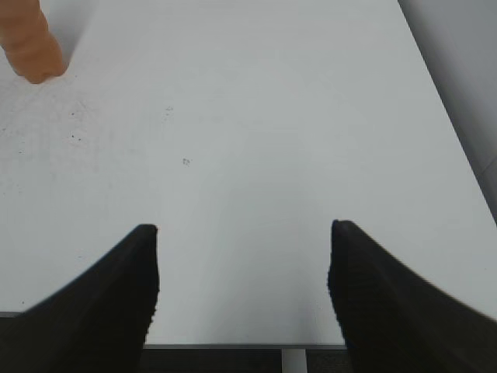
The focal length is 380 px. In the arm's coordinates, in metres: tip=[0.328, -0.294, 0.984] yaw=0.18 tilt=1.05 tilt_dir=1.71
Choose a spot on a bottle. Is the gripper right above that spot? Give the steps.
Bottle: at (33, 54)
Spot straight below the gripper: (221, 369)
Gap right in the picture ≈ -0.221 m
Gap up in the picture ≈ 0.319 m
Picture right, in the arm's axes = (cos(yaw), sin(yaw)) = (cos(0.18), sin(0.18)) = (0.984, 0.179)
Picture up, in the arm's axes = (-sin(yaw), cos(yaw)) = (-0.179, 0.984)
Move = gap right * picture right + gap up * picture up = -0.221 * (0.984, 0.179) + 0.319 * (-0.179, 0.984) = (-0.275, 0.274) m
Target = tip + move = (0.328, -0.294) + (-0.275, 0.274) = (0.053, -0.020) m
Length of the move = sqrt((-0.275)^2 + 0.274^2) = 0.388 m
Lined up (within 0.02 m)? 0.388 >= 0.02, so no
